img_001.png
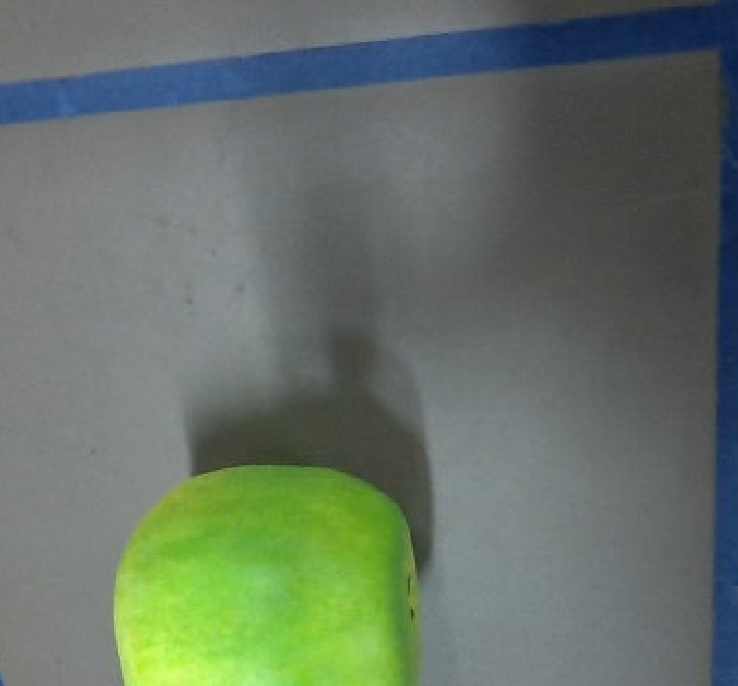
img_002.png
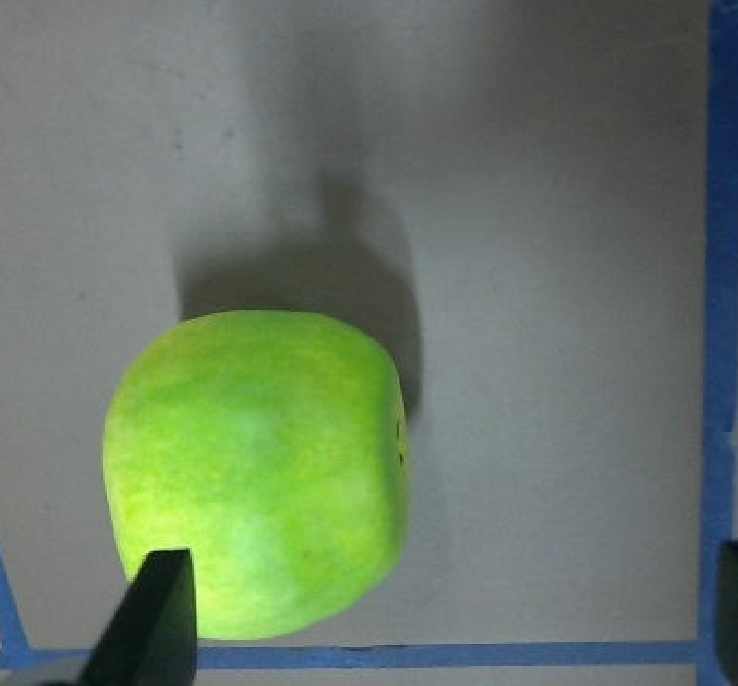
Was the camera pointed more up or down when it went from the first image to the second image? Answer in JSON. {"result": "down"}
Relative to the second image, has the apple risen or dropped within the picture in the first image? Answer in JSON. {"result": "dropped"}
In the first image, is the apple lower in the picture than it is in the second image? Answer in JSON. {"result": "yes"}
